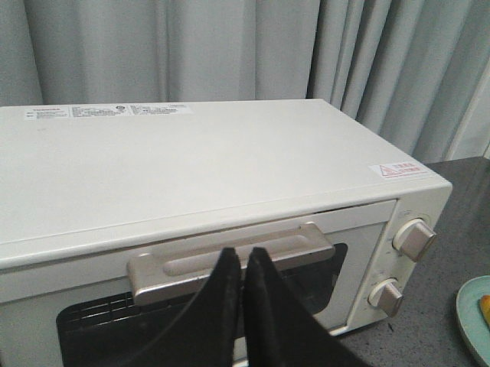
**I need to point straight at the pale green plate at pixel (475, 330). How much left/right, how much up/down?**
269 mm to the right and 257 mm down should do it.

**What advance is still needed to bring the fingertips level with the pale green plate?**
243 mm forward.

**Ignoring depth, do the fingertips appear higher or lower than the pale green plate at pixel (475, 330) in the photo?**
The fingertips are higher in the photo.

